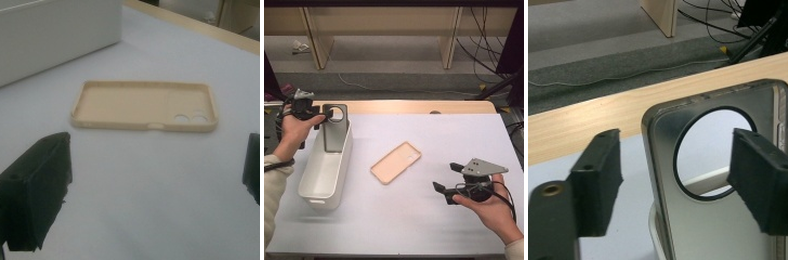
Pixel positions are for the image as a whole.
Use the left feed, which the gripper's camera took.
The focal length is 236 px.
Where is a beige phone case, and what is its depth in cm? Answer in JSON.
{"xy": [133, 106], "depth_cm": 29.1}
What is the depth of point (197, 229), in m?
0.19
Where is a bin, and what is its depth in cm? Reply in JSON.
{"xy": [15, 37], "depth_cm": 29.4}
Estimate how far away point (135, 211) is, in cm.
19.8
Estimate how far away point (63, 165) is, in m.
0.08
